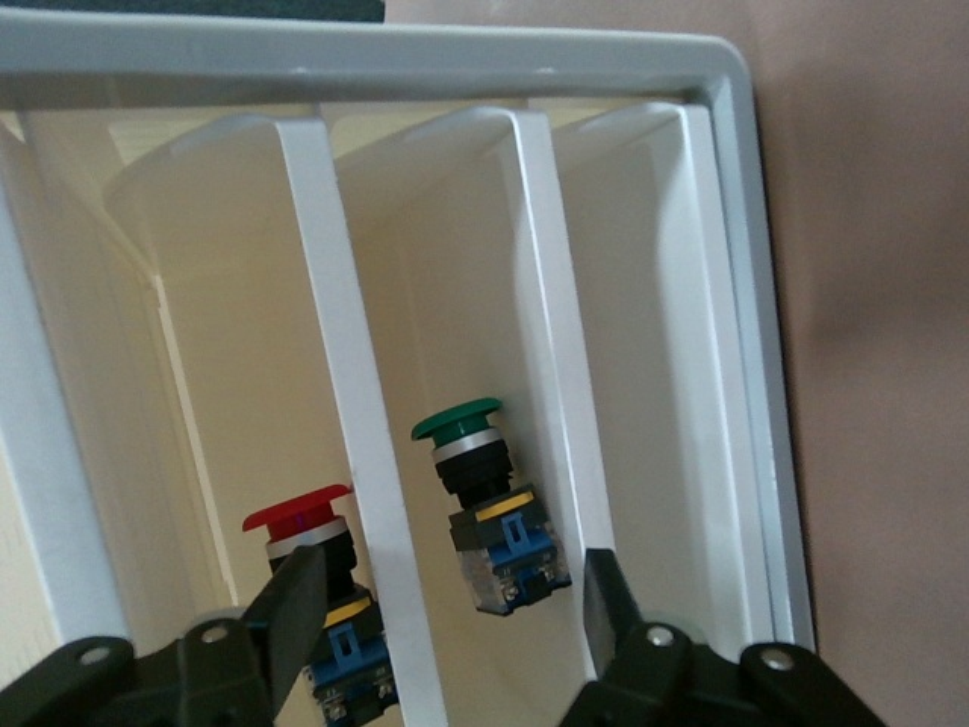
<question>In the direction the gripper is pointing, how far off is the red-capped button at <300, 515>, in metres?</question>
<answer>0.035 metres</answer>
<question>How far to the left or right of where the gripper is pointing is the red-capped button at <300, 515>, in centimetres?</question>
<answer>5.4 centimetres to the left</answer>
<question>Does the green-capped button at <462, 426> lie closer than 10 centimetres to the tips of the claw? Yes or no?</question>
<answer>yes</answer>
